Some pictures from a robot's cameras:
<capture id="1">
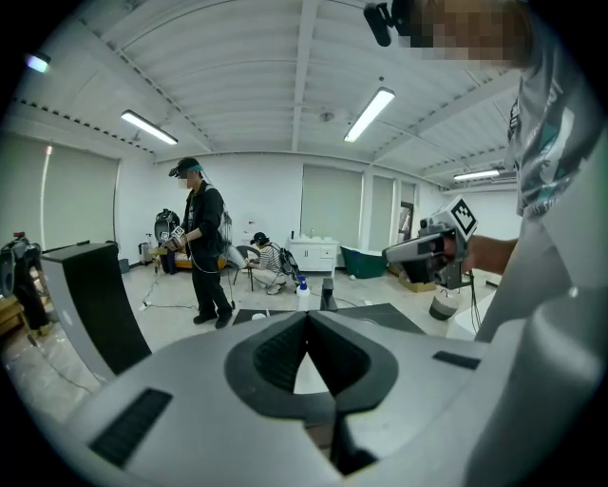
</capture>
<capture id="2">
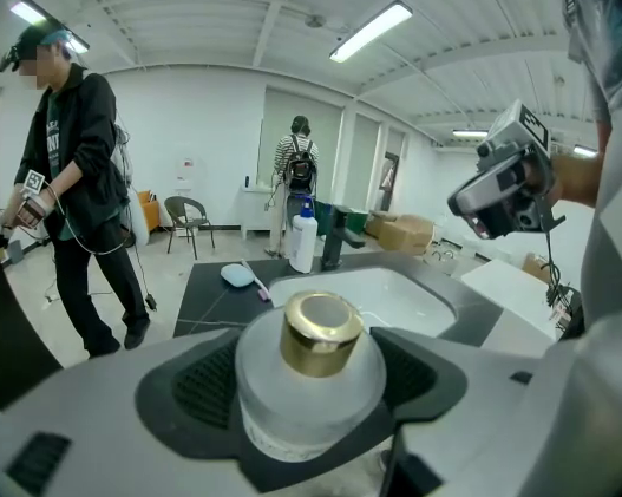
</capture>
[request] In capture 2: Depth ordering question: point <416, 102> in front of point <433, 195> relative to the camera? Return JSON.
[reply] {"answer": true}
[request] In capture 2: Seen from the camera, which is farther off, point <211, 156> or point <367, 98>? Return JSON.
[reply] {"answer": "point <367, 98>"}
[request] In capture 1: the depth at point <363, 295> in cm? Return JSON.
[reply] {"answer_cm": 221}
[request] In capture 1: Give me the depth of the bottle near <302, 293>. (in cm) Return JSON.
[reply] {"answer_cm": 54}
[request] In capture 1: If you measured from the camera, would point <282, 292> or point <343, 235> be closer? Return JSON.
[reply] {"answer": "point <282, 292>"}
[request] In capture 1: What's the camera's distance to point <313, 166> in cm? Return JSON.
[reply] {"answer_cm": 311}
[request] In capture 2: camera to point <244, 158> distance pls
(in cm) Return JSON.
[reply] {"answer_cm": 251}
